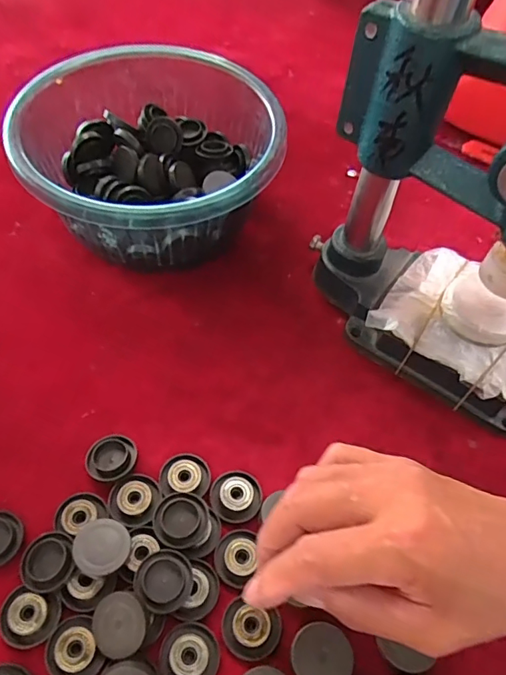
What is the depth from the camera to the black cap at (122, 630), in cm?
27.0
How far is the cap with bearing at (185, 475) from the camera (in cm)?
32.4
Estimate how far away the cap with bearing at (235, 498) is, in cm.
31.7
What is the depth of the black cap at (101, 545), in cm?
28.9
